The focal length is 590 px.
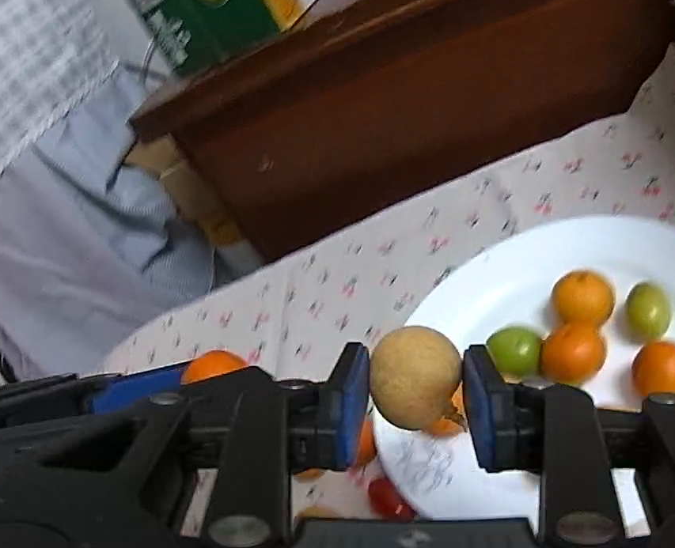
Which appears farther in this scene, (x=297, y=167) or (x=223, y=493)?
(x=297, y=167)

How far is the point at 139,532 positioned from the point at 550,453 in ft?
0.176

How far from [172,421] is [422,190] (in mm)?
438

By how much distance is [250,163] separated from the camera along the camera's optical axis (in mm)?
512

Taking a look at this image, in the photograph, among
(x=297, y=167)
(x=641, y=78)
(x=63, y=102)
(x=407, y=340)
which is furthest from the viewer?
(x=63, y=102)

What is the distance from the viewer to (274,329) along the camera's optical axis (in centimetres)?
44.8

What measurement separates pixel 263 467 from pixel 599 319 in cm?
24.5

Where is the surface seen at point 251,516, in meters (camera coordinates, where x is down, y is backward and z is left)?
(0.028, -0.064, 0.011)

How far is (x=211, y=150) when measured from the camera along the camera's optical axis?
51.0 cm

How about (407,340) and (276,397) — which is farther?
(407,340)

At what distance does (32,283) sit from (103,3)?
1.493ft

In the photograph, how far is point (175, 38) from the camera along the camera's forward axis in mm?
433

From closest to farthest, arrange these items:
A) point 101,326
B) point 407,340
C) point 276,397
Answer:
1. point 276,397
2. point 407,340
3. point 101,326

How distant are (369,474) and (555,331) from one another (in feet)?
0.413

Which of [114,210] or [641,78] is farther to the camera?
[114,210]

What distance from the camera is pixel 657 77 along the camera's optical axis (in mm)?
365

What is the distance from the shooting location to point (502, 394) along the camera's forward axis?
10.5cm

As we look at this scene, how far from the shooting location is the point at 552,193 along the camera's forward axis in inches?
15.28

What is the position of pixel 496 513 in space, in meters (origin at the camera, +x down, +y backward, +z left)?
(0.109, -0.242, -0.068)

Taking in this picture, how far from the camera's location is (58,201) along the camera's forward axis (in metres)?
0.661

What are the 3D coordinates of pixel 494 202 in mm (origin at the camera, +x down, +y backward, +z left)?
(-51, -414, -113)

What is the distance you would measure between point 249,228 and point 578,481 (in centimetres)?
51.8

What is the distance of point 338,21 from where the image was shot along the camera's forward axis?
0.394 meters
